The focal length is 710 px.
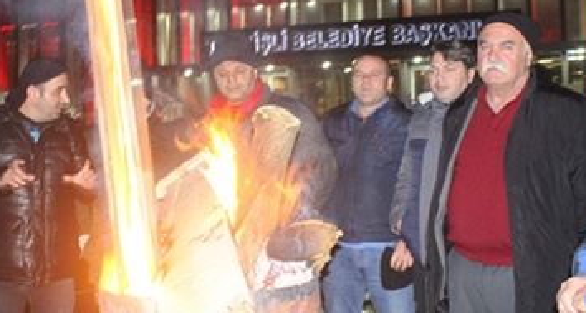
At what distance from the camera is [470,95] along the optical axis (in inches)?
149

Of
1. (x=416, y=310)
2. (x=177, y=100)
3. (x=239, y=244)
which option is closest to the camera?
(x=239, y=244)

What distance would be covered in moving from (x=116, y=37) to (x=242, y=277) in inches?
34.6

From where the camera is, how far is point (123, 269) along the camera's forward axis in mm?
2429

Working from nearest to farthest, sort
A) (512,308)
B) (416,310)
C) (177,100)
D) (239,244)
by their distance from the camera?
1. (239,244)
2. (512,308)
3. (416,310)
4. (177,100)

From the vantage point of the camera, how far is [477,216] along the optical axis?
3489mm

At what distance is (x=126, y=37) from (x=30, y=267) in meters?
2.40

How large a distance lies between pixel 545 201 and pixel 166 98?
2901 mm

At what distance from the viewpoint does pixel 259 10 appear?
468 inches

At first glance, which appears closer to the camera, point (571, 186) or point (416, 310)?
point (571, 186)

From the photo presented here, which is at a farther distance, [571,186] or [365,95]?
[365,95]

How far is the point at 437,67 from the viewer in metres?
4.59

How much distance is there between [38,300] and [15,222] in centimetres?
49

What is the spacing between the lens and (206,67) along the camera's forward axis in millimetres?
10828

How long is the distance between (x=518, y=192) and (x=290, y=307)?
1.40 metres

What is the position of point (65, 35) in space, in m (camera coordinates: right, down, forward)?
(-4.12, -2.19, 12.62)

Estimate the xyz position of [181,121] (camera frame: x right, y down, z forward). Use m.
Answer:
(-0.81, -0.25, 5.08)

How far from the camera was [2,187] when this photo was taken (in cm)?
399

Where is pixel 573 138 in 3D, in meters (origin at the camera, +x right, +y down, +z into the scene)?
(1.32, -0.08, 3.39)

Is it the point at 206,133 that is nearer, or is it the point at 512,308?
the point at 512,308

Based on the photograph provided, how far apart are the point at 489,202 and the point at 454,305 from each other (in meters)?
0.56

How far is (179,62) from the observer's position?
1216 centimetres

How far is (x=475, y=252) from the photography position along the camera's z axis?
3499mm
